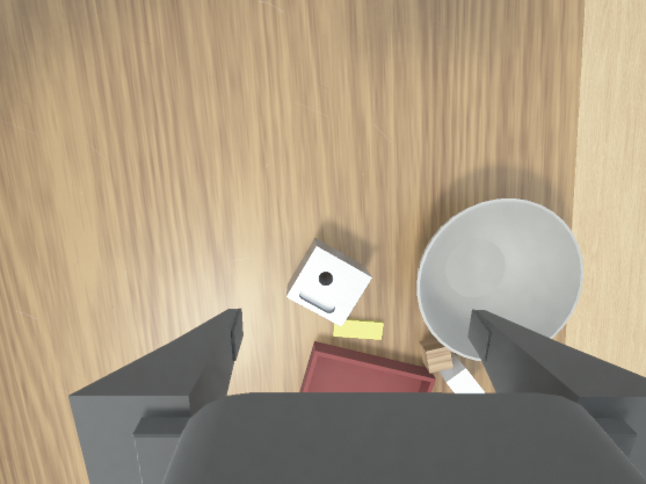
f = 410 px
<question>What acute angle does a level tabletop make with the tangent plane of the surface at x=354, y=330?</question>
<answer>About 0 deg.</answer>
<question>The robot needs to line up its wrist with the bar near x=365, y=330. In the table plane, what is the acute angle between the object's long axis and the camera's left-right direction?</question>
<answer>About 6 deg.</answer>
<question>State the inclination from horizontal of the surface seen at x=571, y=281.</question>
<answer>About 74 deg.</answer>
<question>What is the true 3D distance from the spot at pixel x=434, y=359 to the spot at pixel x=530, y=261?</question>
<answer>About 165 millimetres.</answer>
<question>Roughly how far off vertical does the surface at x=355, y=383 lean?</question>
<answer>About 90 deg.</answer>
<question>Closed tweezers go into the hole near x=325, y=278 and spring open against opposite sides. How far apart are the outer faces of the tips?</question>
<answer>About 17 millimetres.</answer>
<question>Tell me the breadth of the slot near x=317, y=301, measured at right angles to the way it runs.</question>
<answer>About 13 millimetres.</answer>
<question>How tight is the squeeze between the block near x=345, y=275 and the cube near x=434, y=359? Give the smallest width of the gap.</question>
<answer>About 112 millimetres.</answer>
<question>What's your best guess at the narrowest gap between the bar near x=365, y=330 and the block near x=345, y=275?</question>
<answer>About 9 millimetres.</answer>
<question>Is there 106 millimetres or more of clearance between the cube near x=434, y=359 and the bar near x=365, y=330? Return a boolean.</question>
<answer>False</answer>
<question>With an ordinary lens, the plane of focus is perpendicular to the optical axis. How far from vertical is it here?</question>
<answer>About 79 deg.</answer>
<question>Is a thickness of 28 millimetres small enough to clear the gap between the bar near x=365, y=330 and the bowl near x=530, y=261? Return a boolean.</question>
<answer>True</answer>
